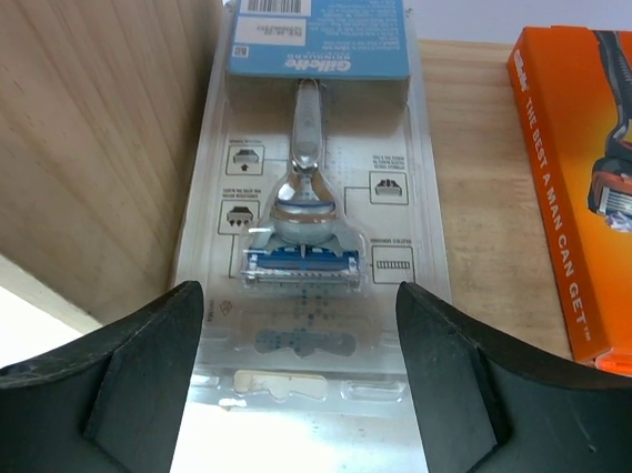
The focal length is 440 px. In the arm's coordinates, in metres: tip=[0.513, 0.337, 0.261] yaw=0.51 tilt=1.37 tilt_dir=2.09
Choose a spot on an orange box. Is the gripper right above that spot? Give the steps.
Orange box: at (584, 83)
Where the gripper would land: (293, 298)
Offset right in the picture ≈ 0.144 m
Offset up in the picture ≈ 0.112 m
Picture right, in the arm's axes = (cos(yaw), sin(yaw)) = (cos(0.51), sin(0.51)) = (0.873, 0.488)
Picture up, in the arm's axes = (-sin(yaw), cos(yaw)) = (-0.488, 0.873)
Move = offset right × picture right + offset up × picture up = 0.144 × (0.873, 0.488) + 0.112 × (-0.488, 0.873) = (0.071, 0.168) m
New position = tip + move = (0.513, 0.337) + (0.071, 0.168) = (0.584, 0.505) m
Length of the move = √(0.071² + 0.168²) = 0.182 m
Lined up (within 0.02 m)? 0.182 ≥ 0.02, so no
